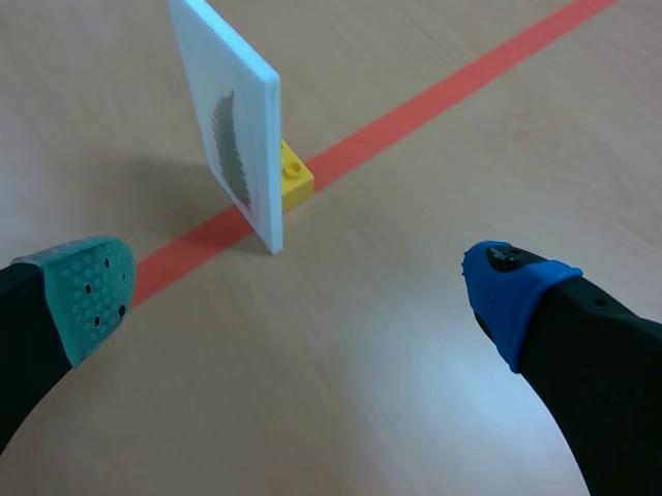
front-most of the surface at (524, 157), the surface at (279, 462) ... the surface at (279, 462)
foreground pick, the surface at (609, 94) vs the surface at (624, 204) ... the surface at (624, 204)
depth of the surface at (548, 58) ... 12 inches
